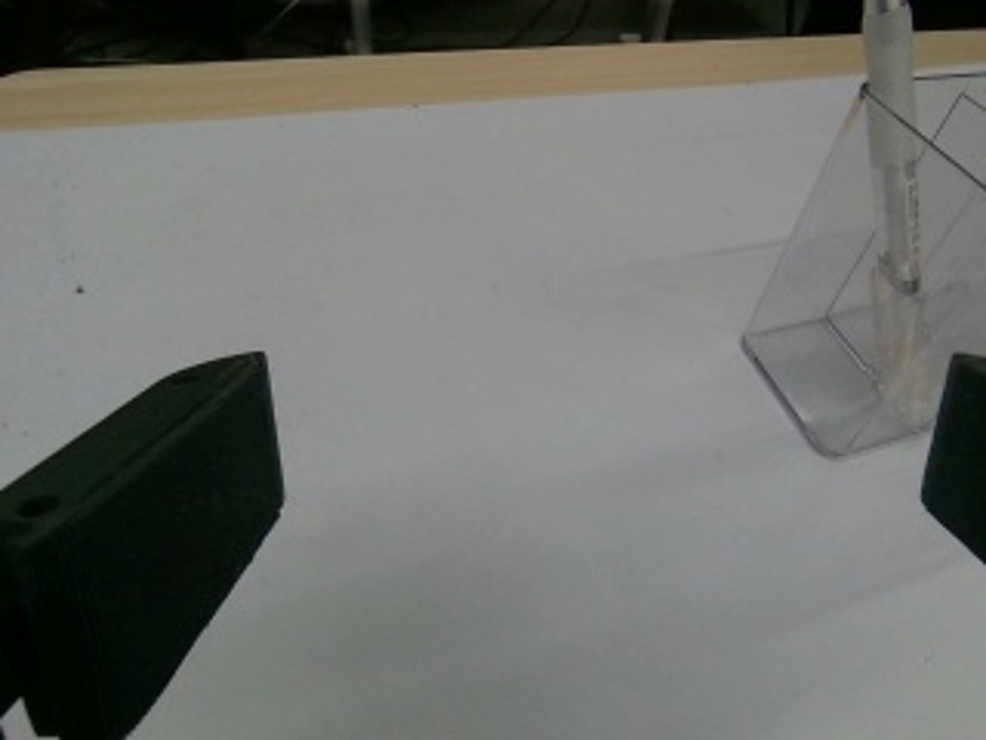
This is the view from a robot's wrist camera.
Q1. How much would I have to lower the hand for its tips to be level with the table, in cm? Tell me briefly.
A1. The fingertips are 9.1 centimetres off the table.

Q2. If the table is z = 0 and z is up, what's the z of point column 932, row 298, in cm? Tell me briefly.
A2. Point column 932, row 298 is 6.8 centimetres above the table.

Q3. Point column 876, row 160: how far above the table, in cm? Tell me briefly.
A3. Measured up from the table, point column 876, row 160 is at 9.0 centimetres.

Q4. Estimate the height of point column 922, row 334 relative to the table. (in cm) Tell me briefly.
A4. Point column 922, row 334 is 5.7 centimetres above the table.

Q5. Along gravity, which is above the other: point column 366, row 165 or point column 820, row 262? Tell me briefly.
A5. Of point column 366, row 165 and point column 820, row 262, point column 820, row 262 is higher.

